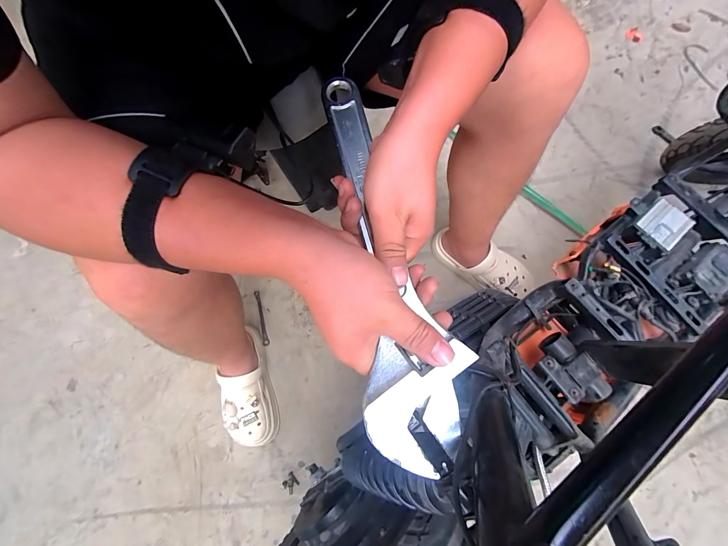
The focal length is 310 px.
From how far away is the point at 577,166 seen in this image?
33.04 inches

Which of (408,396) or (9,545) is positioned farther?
(9,545)

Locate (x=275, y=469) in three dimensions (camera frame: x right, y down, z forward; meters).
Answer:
(-0.202, 0.446, 0.702)

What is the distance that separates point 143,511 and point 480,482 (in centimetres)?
84.6

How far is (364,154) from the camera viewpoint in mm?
291

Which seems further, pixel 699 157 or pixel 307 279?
pixel 699 157

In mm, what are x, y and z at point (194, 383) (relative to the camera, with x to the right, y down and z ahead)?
(-407, 264, 737)

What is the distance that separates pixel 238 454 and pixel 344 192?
709 millimetres

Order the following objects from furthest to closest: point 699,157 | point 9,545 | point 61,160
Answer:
point 9,545 → point 699,157 → point 61,160

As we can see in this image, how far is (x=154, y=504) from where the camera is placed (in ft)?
2.237

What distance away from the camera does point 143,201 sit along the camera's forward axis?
20.6 centimetres

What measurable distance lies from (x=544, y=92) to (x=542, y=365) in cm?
34.7

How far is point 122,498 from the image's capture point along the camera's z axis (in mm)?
686

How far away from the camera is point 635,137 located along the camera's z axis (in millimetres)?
853

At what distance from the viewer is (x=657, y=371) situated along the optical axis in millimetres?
417

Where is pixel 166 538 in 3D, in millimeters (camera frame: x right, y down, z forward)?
(-427, 573, 666)

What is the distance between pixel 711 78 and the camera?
860 mm

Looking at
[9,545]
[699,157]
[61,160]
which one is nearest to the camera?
[61,160]

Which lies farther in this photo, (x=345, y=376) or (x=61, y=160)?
(x=345, y=376)

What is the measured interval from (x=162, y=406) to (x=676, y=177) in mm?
1153

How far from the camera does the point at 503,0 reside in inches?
9.51

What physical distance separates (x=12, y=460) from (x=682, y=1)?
213.7 centimetres
